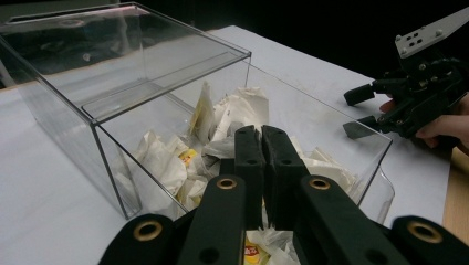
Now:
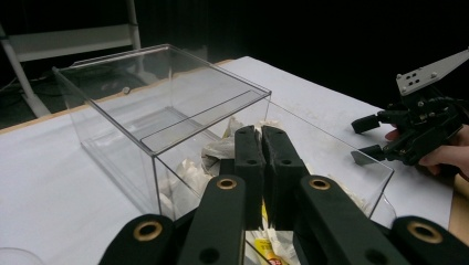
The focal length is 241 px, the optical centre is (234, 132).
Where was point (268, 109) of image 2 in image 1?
[248, 75]
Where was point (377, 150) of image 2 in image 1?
[371, 122]
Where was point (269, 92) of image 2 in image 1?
[248, 53]
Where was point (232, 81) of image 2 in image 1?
[207, 42]
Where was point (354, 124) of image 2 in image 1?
[347, 95]
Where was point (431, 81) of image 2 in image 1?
[436, 40]
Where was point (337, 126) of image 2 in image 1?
[329, 98]
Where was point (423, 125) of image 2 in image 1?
[422, 92]
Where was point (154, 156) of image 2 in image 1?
[95, 124]
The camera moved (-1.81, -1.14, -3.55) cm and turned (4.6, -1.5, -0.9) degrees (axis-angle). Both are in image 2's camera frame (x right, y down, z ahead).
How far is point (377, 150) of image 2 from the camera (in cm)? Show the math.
Same point in image 1: (371, 122)
Lens distortion: small
Without the rotation = (371, 122) rotated by (-4.6, 1.5, 0.9) degrees = (380, 144)
Disparity in y = 144 - 150 = -6 px, too small to triangulate
Estimated depth ≈ 33.0 cm
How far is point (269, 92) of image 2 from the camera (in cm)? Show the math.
Same point in image 1: (248, 53)
Lens distortion: small
Without the rotation = (248, 53) rotated by (-4.6, 1.5, 0.9) degrees = (255, 74)
Disparity in y = 74 - 92 = -18 px
Pixels from centre = 74 - 132 = -58 px
Depth = (focal length × move down - pixels from centre × move ahead) / disparity = (241 × (-1.14) - (-58) × (-3.55)) / (-18) = (-274.74 - 205.9) / (-18) = -480.64 / (-18) = 26.7 cm
